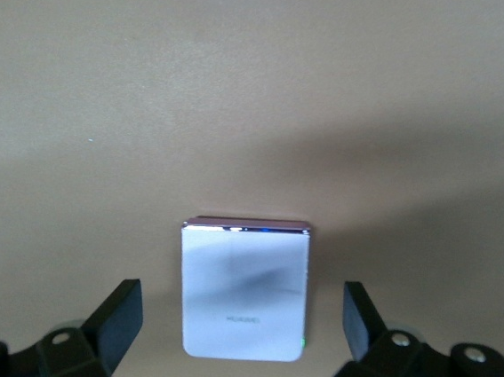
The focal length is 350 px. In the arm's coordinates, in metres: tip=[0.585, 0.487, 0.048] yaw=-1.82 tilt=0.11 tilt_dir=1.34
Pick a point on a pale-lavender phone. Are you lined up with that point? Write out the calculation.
Pale-lavender phone: pixel (245, 287)
Spot straight below the gripper: (256, 260)
Gap right in the image ≈ -0.007 m
Gap up in the image ≈ -0.017 m
Image right, in the arm's axes = (cos(yaw), sin(yaw)) = (cos(-1.82), sin(-1.82)) = (-0.247, -0.969)
Image up, in the arm's axes = (-sin(yaw), cos(yaw)) = (0.969, -0.247)
Move = gap right × image right + gap up × image up = -0.007 × (-0.247, -0.969) + (-0.017) × (0.969, -0.247) = (-0.015, 0.011) m
Target = tip + move = (0.585, 0.487) + (-0.015, 0.011) = (0.570, 0.498) m
Distance to move = √((-0.015)² + 0.011²) = 0.019 m
Lined up (within 0.02 m)? 0.019 < 0.02, so yes
